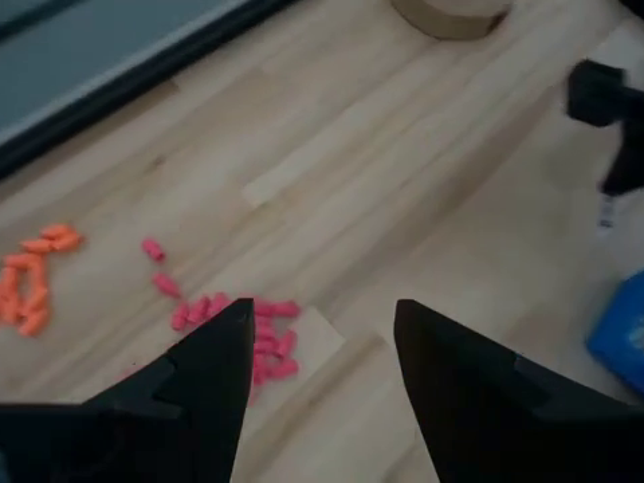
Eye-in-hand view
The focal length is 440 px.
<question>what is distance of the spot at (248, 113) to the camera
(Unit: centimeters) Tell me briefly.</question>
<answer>I'd estimate 41.0 cm.</answer>
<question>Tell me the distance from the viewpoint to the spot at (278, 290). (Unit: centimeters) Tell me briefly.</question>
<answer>36.2 cm, roughly.</answer>
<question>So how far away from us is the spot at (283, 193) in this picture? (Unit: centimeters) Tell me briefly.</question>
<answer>Somewhere near 39.1 cm.</answer>
